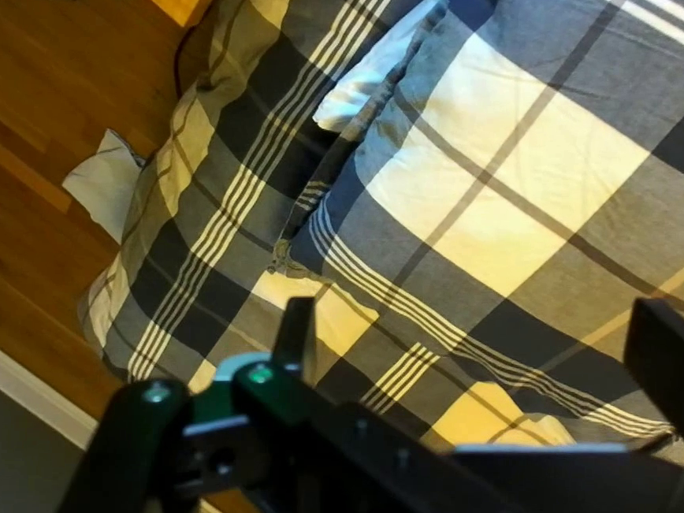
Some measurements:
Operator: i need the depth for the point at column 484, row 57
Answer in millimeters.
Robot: 406 mm
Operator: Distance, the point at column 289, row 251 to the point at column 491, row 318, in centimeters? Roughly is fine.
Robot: 25 cm
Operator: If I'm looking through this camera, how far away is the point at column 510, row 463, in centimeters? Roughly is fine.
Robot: 9 cm
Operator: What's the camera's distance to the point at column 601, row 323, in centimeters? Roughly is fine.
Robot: 44 cm
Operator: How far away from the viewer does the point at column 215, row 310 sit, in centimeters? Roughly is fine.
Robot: 82 cm
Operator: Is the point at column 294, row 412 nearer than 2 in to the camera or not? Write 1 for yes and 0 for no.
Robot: 0
